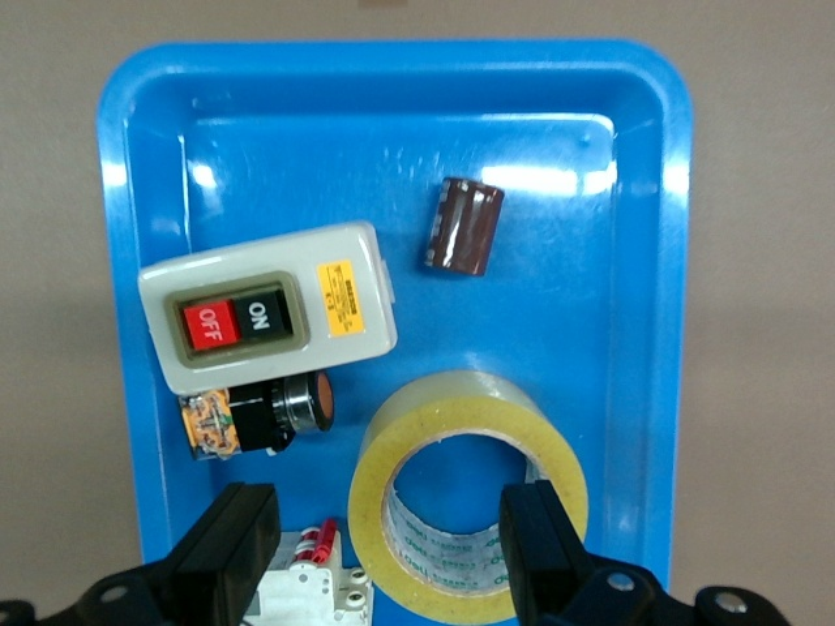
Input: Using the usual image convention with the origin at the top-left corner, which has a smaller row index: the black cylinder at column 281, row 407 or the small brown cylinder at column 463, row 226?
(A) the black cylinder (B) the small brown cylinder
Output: B
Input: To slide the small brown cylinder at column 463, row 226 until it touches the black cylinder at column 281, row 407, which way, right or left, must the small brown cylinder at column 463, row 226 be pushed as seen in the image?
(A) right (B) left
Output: B
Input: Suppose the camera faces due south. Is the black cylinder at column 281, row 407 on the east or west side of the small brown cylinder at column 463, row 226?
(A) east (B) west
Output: A
